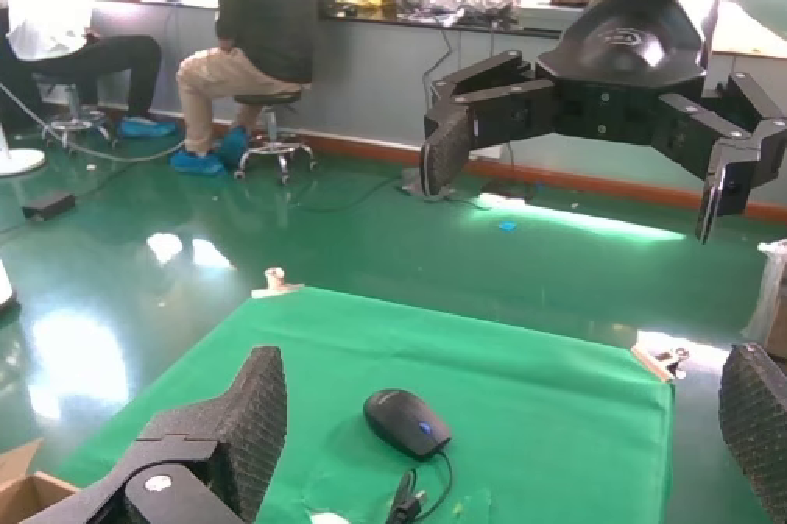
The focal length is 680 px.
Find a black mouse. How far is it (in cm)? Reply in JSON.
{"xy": [405, 421], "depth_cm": 73.3}
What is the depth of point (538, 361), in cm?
87.9
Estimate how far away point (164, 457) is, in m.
0.113
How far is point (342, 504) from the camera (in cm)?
66.3
